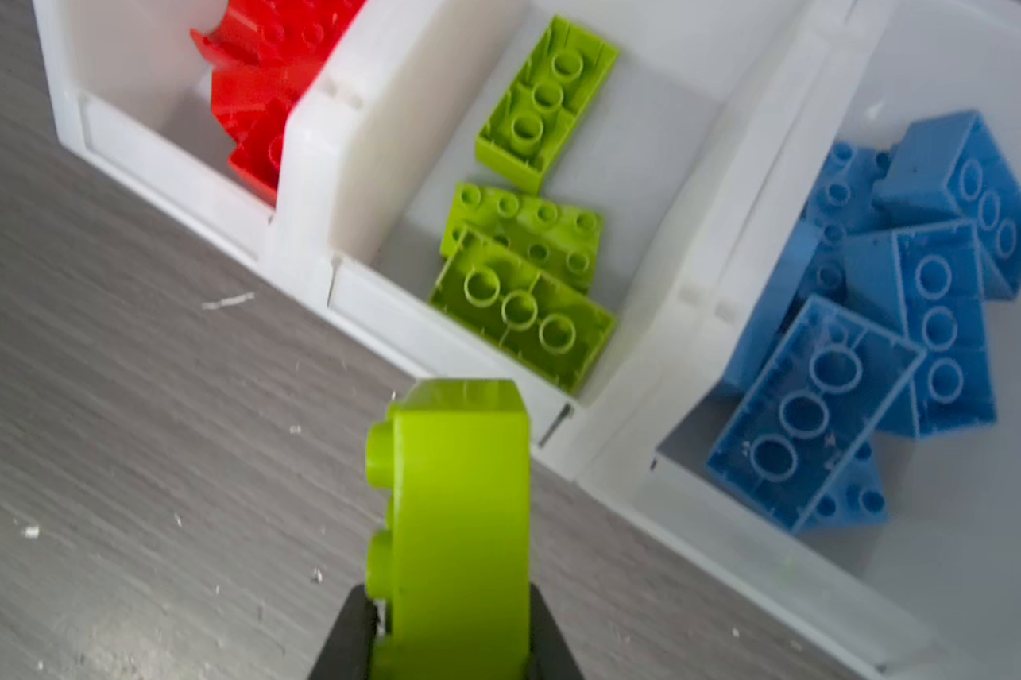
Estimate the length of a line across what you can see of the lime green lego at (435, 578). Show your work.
True span ≈ 2.4 cm
Edge pixels: (367, 578), (528, 578)
Span in the image = 528 - 367 = 161 px
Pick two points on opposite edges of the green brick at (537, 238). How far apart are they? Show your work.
True span ≈ 6.3 cm
Edge pixels: (448, 216), (598, 254)
Span in the image = √((598 - 448)² + (254 - 216)²) = 155 px
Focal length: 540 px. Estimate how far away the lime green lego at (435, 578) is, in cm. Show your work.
Distance = focal length × true span / span in the image = 540 × 2.4 / 161 = 8.0 cm
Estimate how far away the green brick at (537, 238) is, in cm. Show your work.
Distance = focal length × true span / span in the image = 540 × 6.3 / 155 = 21.9 cm
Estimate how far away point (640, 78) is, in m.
0.24
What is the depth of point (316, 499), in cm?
21.6
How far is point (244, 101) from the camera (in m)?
0.22
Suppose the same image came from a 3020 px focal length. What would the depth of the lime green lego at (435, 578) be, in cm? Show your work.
Distance = focal length × true span / span in the image = 3020 × 2.4 / 161 = 45.0 cm
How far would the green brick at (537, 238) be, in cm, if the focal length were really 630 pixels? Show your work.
Distance = focal length × true span / span in the image = 630 × 6.3 / 155 = 25.6 cm
